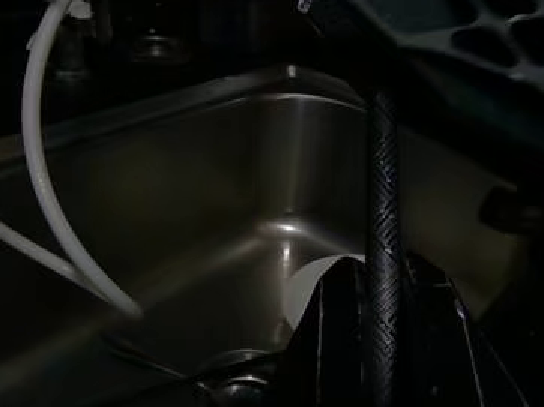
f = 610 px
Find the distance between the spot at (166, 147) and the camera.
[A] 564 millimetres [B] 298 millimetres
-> A
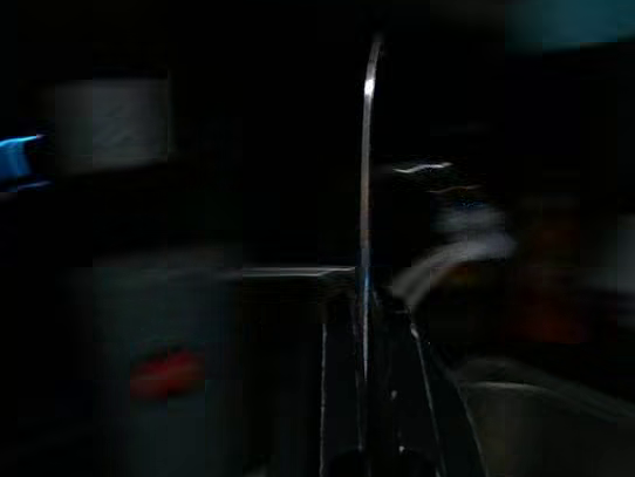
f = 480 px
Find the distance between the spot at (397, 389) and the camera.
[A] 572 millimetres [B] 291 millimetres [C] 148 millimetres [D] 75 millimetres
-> D
